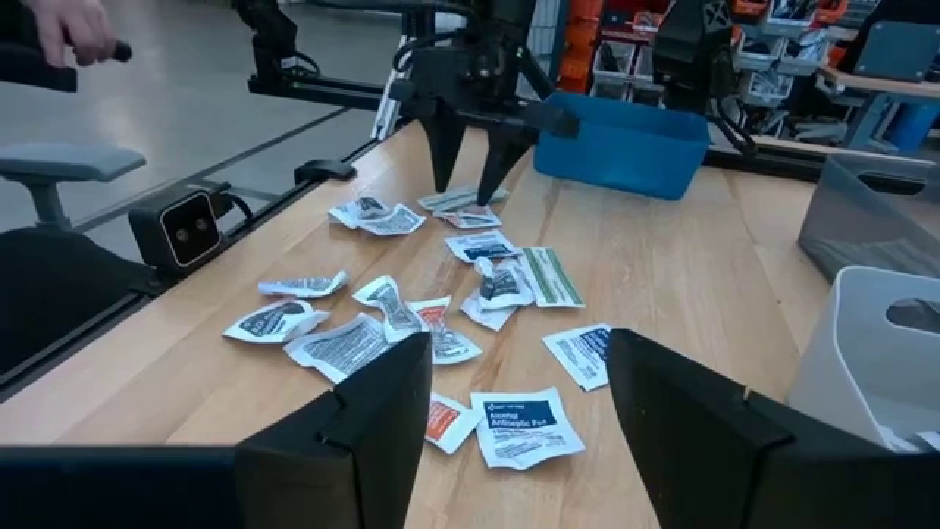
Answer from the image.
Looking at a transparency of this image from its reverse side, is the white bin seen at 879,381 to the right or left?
Left
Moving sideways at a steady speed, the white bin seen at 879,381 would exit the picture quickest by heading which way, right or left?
Right
